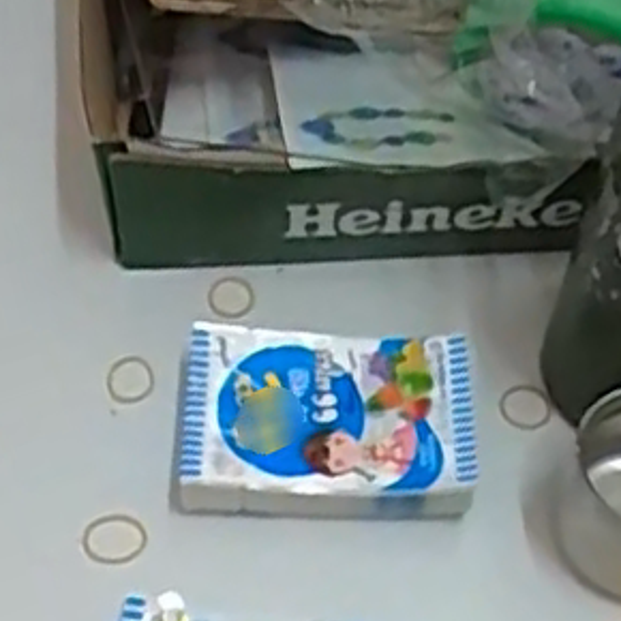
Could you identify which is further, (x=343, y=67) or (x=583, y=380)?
(x=343, y=67)

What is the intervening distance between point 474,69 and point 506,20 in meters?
0.064

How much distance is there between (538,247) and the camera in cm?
53.5

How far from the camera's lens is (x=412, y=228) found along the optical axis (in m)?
0.520

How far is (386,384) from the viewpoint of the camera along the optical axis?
482 millimetres

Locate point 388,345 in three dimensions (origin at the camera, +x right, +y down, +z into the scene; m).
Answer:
(0.030, 0.014, 0.490)

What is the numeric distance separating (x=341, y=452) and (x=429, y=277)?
108mm

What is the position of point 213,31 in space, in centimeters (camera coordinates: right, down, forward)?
(-4.6, -13.1, 59.6)

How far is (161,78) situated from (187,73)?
0.012 m

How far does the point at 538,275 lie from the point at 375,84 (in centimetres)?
11.9

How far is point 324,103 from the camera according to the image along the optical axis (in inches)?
22.38

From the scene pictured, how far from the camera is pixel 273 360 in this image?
48.6cm

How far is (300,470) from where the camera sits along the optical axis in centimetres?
45.9

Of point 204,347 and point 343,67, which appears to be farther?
point 343,67

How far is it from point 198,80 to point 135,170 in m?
0.105

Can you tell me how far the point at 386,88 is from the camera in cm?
58.2

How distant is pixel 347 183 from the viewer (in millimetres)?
486

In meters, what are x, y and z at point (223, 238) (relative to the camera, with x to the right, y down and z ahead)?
(-0.035, -0.029, 0.517)

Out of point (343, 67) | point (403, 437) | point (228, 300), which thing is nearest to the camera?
point (403, 437)

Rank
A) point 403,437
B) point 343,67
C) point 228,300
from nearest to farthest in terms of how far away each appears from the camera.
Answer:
point 403,437, point 228,300, point 343,67

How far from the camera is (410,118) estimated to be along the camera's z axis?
0.558 metres

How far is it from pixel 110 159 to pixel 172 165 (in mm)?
23
